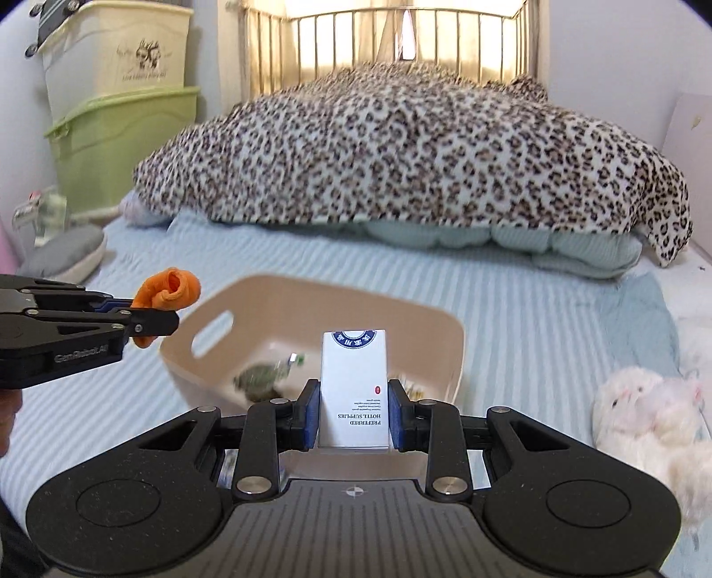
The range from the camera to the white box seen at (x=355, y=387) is 0.127 metres.
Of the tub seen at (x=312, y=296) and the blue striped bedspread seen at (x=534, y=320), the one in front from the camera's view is the tub.
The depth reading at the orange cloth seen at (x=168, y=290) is 0.189 metres.
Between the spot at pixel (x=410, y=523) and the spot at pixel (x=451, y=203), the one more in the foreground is the spot at pixel (x=410, y=523).
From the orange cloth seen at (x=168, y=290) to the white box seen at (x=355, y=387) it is 0.141 metres.
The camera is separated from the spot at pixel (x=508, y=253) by 0.721 metres.
